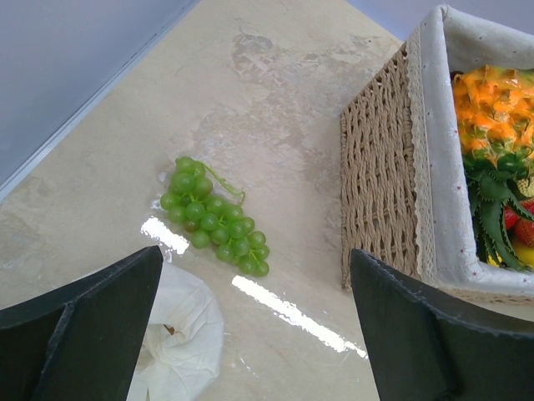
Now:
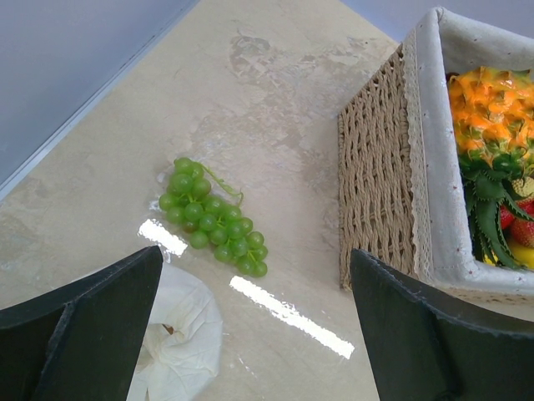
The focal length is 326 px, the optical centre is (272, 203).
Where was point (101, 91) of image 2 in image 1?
[103, 90]
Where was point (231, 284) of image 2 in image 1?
[233, 284]
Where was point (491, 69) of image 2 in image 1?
[496, 68]
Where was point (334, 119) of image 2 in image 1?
[336, 118]
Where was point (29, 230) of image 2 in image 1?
[31, 229]
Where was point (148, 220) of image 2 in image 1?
[149, 219]
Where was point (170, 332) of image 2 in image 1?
[171, 333]
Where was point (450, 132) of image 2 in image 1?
[455, 131]
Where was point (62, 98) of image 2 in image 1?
[64, 96]
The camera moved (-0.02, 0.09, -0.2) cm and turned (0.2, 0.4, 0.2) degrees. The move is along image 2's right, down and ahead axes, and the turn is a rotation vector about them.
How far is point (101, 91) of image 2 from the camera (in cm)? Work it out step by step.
Same point in image 1: (103, 90)
Lens distortion: small
Corrected for the turn = (103, 90) rotated by (-0.2, -0.4, -0.2) degrees = (100, 91)
Disparity in x = 100 - 101 = -1 px, too small to triangulate
Depth ~ 38.1 cm
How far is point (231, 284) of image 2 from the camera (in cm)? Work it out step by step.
Same point in image 1: (233, 284)
Lens distortion: small
Corrected for the turn = (233, 284) rotated by (-0.2, -0.4, -0.2) degrees = (231, 285)
Disparity in y = 285 - 284 = 1 px, too small to triangulate
Depth ~ 35.4 cm
